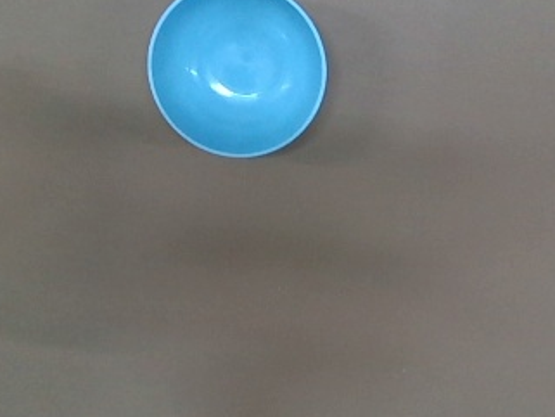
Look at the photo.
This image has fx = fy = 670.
Prompt: Locate the brown table and estimate the distance from the camera (inches).
Response: (493, 291), 24 inches

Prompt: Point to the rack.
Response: This image doesn't seem to have a rack in it.

Prompt: In three-dimensional space, how far apart are the blue bowl at (237, 64) and the spot at pixel (408, 44) in inches? A rough figure will do.
Response: 6 inches.

Prompt: how far away is the spot at pixel (327, 218) from the camera in this shot
In inches, please. A rough figure will do.
Response: 24 inches.

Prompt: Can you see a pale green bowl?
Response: Nope.

